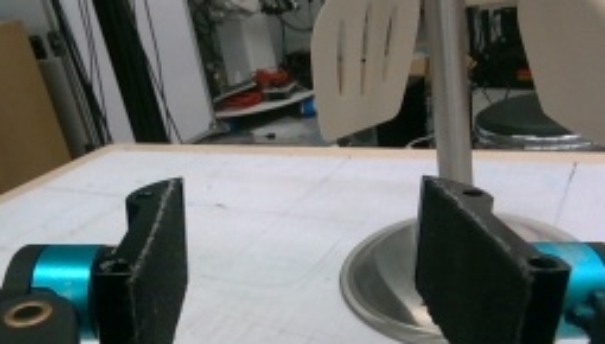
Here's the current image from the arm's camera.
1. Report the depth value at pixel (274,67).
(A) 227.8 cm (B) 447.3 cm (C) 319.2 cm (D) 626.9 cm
C
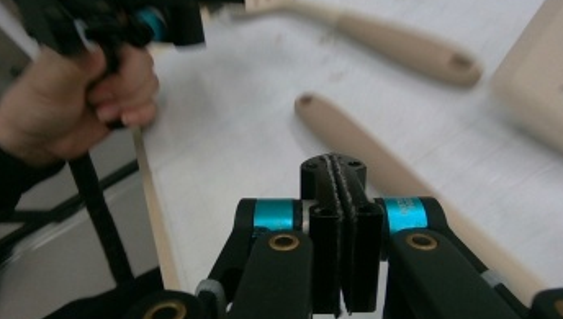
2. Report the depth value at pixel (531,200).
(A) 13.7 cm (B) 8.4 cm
A
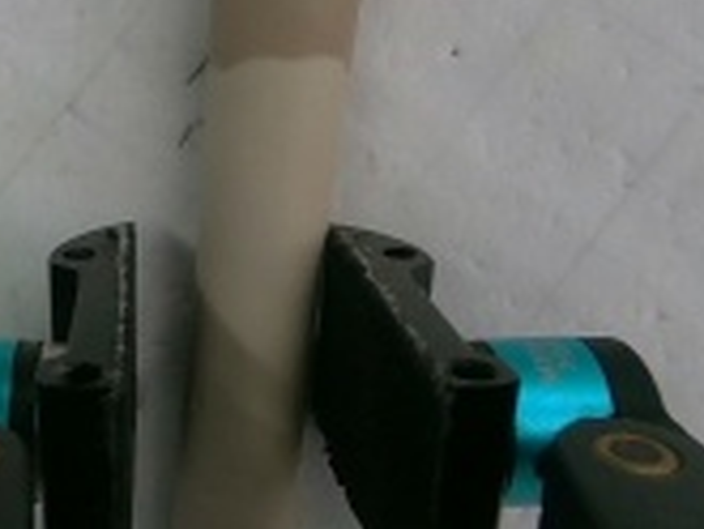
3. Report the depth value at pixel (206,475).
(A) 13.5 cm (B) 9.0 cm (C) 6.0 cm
B
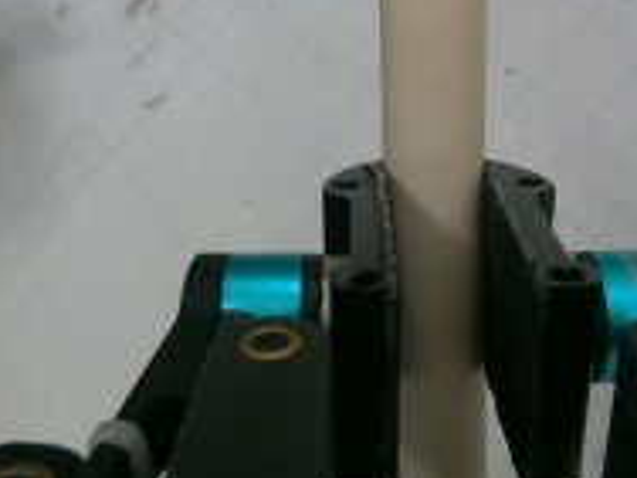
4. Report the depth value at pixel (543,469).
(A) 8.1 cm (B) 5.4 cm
A
